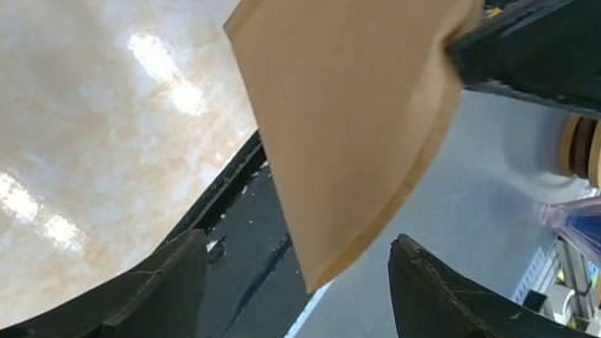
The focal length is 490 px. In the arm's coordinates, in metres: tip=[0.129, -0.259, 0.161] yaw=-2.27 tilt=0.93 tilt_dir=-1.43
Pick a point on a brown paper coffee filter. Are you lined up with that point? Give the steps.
Brown paper coffee filter: at (348, 21)
Spot straight below the gripper: (295, 247)
Error right in the image ≈ 0.013 m
Error up in the image ≈ 0.066 m
Image right, in the arm's axes = (cos(yaw), sin(yaw)) = (cos(-2.27), sin(-2.27)) = (-0.644, -0.765)
Image up, in the arm's axes = (-sin(yaw), cos(yaw)) = (0.765, -0.644)
Move = error right × image right + error up × image up = 0.013 × (-0.644, -0.765) + 0.066 × (0.765, -0.644) = (0.042, -0.052) m
New position = tip + move = (0.129, -0.259) + (0.042, -0.052) = (0.171, -0.311) m
Distance to move = √(0.042² + (-0.052)²) = 0.067 m
Lined up (within 0.02 m)? 0.067 ≥ 0.02, so no
